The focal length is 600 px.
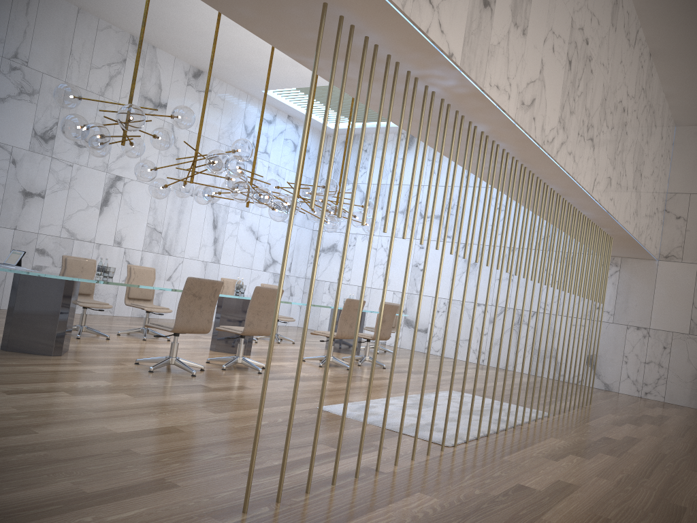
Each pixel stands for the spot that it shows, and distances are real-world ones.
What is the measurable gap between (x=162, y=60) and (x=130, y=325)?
16.4 feet

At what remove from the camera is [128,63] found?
421 inches

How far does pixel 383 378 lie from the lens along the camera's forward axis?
26.8ft

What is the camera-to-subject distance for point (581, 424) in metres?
6.84

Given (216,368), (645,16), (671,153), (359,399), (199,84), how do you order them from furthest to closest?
1. (199,84)
2. (671,153)
3. (645,16)
4. (216,368)
5. (359,399)

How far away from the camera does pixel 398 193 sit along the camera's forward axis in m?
3.67

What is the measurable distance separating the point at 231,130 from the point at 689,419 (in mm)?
9902

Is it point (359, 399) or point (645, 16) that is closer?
point (359, 399)

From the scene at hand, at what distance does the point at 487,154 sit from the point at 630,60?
10.8 feet

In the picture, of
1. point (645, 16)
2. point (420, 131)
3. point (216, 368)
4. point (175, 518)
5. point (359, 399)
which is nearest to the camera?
point (175, 518)

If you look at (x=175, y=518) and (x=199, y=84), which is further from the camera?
(x=199, y=84)

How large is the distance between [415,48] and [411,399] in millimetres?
4244

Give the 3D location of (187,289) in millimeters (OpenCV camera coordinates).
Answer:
(-1610, 276, 6037)

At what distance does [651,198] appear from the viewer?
9645 millimetres

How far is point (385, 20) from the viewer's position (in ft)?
10.2

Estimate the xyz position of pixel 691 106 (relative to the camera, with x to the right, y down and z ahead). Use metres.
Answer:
(5.73, -2.58, 10.07)

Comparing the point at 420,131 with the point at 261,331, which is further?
the point at 261,331

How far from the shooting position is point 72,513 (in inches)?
99.0

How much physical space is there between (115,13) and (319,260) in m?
7.39

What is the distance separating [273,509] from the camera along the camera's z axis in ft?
9.51

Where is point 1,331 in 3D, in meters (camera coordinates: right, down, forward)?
(-4.11, 0.83, 7.14)

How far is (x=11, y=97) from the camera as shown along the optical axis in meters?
9.15

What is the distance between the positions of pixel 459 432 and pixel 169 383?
2.66 meters
